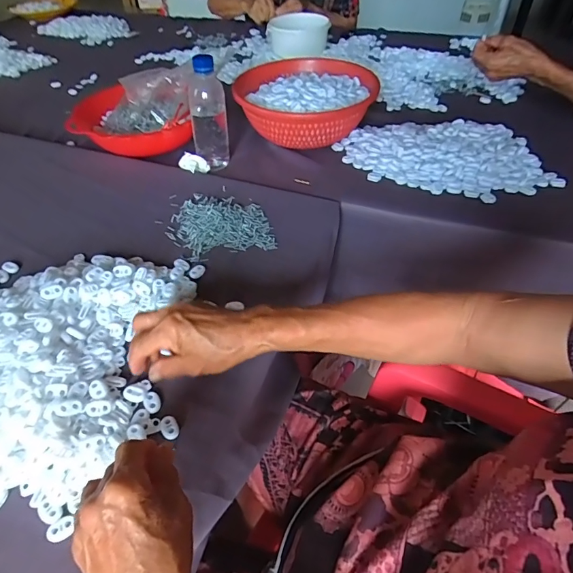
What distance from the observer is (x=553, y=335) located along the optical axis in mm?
306

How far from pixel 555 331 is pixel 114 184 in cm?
64.8

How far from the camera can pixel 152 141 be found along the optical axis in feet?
2.340

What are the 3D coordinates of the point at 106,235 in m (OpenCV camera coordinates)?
(-0.260, -0.074, 0.590)

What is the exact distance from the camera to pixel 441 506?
29.0 centimetres

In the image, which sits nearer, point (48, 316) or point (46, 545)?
point (46, 545)

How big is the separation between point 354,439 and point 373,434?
0.021m

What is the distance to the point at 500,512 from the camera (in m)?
0.238

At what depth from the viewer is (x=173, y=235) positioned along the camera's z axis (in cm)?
58.7

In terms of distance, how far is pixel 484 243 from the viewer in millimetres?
630

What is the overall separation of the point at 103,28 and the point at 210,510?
1529mm

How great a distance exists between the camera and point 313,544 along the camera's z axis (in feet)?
1.111

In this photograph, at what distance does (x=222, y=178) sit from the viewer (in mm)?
702

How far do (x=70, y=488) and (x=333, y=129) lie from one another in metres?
0.636

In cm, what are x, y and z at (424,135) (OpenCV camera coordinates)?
(24.2, -26.7, 74.4)

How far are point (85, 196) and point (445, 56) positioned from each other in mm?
903

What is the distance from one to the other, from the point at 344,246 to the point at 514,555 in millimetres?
535

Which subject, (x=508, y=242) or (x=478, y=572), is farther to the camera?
(x=508, y=242)

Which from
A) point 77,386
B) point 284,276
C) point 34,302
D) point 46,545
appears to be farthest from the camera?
point 284,276

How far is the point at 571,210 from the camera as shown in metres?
0.649

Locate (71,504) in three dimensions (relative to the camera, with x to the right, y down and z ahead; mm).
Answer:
(-178, 180, 335)

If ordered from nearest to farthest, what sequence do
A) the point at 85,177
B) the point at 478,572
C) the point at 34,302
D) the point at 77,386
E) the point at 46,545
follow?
the point at 478,572, the point at 46,545, the point at 77,386, the point at 34,302, the point at 85,177
